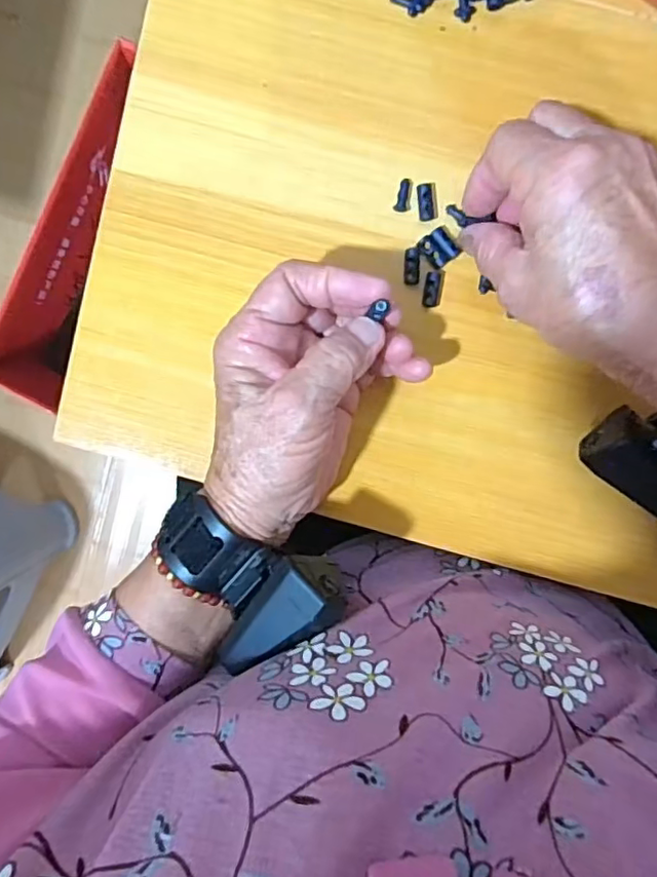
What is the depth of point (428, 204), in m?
0.320
